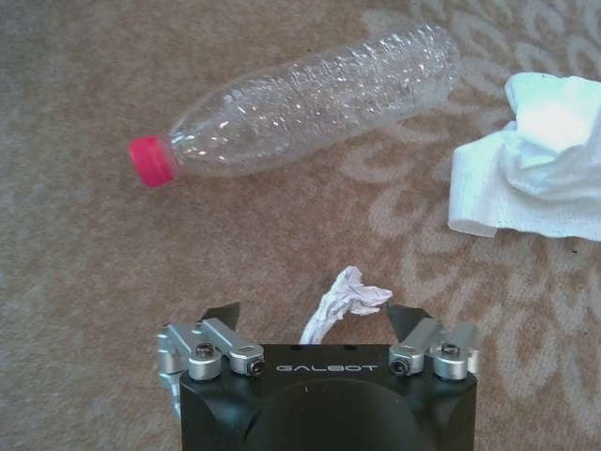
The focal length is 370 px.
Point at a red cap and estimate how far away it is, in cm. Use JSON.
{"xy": [152, 160], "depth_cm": 22.0}
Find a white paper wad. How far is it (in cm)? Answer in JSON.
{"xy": [540, 155], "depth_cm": 23.9}
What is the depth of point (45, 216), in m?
0.245
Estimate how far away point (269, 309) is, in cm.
24.1
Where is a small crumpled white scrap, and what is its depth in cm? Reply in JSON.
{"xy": [346, 299], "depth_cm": 23.7}
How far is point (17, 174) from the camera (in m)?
0.252
